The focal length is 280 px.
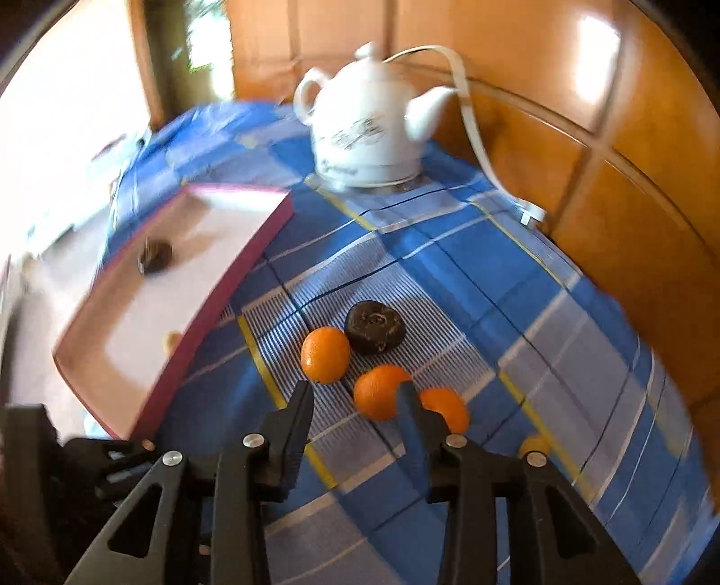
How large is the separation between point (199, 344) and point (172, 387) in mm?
44

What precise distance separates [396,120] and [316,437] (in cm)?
31.9

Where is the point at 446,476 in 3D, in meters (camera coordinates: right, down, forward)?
(0.025, 0.044, 0.063)

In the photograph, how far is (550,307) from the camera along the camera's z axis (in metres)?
0.241

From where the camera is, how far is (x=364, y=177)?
313 millimetres

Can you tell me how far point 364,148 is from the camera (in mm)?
277

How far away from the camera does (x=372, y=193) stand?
327mm

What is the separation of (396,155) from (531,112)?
20.3cm

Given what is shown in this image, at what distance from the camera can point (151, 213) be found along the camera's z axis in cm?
32.3

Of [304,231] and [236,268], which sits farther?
[304,231]

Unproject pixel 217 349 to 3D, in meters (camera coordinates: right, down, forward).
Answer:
(-0.114, 0.030, 0.210)

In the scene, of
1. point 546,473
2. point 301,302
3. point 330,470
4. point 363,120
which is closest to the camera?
point 546,473

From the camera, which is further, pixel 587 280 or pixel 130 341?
pixel 587 280

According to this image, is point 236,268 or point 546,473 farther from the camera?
point 236,268

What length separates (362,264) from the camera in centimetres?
25.5

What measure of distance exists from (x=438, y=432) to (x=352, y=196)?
0.310 m

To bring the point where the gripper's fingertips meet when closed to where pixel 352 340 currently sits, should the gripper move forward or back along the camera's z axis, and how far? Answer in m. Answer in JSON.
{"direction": "forward", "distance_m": 0.071}

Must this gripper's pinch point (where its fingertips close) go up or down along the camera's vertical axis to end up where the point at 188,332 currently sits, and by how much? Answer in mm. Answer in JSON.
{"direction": "up", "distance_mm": 22}

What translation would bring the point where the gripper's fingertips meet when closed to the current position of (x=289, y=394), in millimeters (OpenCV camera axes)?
(-47, 21, 58)

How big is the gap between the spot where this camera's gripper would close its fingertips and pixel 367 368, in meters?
0.076

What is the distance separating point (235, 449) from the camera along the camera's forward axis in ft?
0.228

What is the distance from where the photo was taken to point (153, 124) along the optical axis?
1440 millimetres

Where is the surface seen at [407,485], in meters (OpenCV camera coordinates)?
(0.036, 0.116, 0.160)

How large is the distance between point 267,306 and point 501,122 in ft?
1.274

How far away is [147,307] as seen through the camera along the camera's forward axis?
23.2 cm

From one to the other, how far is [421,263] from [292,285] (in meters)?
0.125

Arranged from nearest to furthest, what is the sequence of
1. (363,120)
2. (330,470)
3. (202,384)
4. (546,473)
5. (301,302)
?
(546,473) < (330,470) < (202,384) < (301,302) < (363,120)
